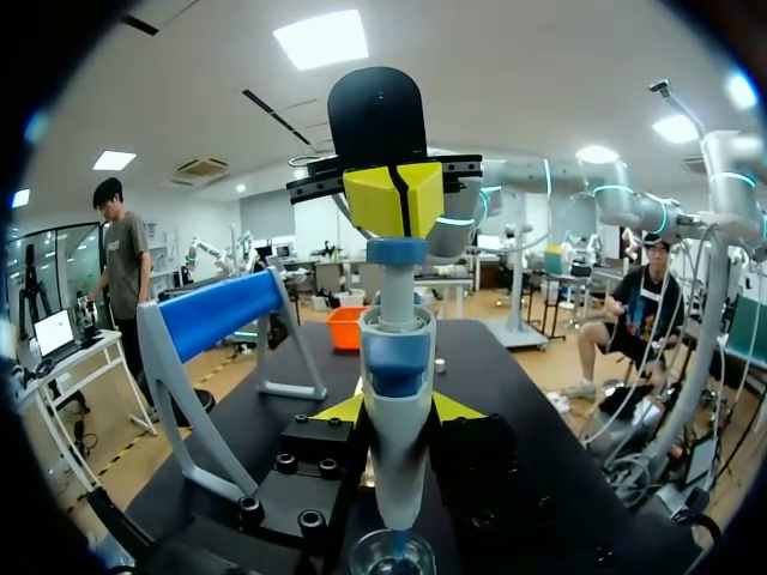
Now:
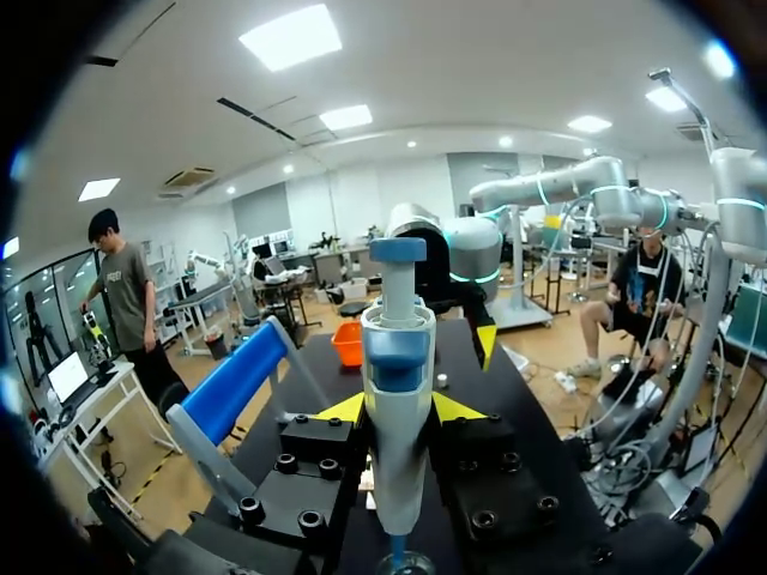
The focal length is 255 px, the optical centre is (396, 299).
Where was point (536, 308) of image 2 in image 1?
[532, 331]
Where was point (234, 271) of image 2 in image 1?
[234, 265]
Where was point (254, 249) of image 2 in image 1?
[257, 249]
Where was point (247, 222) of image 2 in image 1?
[252, 223]
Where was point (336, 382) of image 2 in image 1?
[330, 363]
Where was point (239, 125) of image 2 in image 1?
[258, 121]
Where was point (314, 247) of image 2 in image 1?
[316, 254]
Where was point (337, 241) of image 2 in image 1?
[339, 251]
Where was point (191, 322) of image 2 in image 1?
hidden
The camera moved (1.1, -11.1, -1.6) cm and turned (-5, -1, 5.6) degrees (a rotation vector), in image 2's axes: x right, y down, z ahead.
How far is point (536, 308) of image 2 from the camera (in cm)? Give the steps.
Match in image 1: (532, 331)
Lens distortion: too large to triangulate
Depth: about 250.6 cm
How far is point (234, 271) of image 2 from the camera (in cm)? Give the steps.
Match in image 1: (234, 265)
Lens distortion: too large to triangulate
Depth: about 267.2 cm
